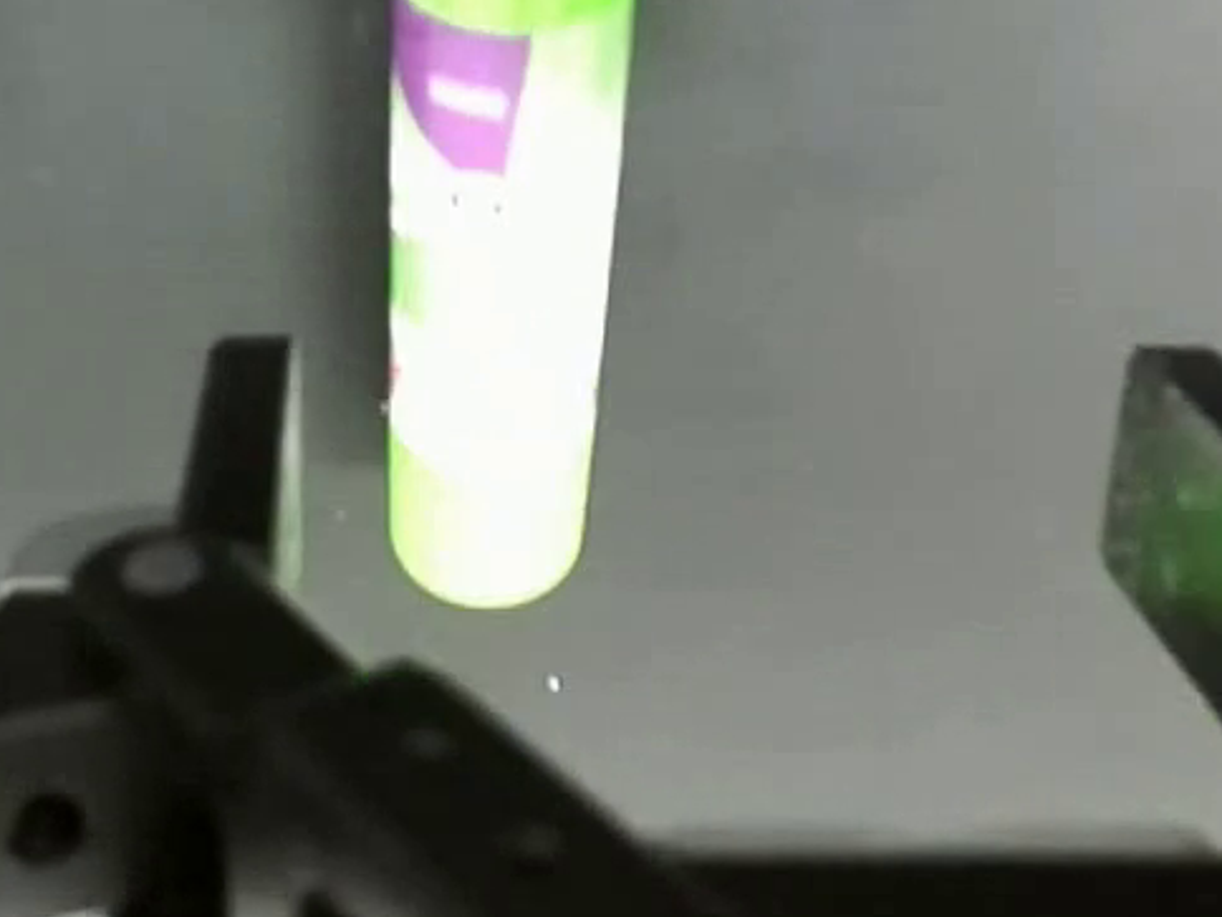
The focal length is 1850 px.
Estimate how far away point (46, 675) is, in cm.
11.6
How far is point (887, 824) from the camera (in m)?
0.34
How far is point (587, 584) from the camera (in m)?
0.28
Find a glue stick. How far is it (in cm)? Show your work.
Location: (501, 233)
Opposite edges: (390, 189), (619, 189)
Span in the image = 619 - 390 = 229 px
Physical span ≈ 2.4 cm
Depth = focal length · physical span / span in the image = 1850 · 2.4 / 229 = 19.4 cm
